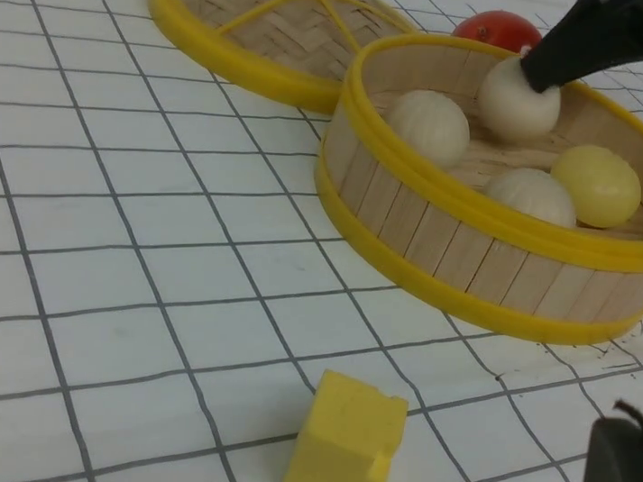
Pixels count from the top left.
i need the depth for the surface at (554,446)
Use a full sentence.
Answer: Along the camera's viewing axis, the surface at (554,446) is 14.2 in out.
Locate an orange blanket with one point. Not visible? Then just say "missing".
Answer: missing
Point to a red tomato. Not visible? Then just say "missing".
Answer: (491,27)
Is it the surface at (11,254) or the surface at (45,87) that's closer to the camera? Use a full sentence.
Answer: Of the surface at (11,254) and the surface at (45,87), the lower depth value goes to the surface at (11,254).
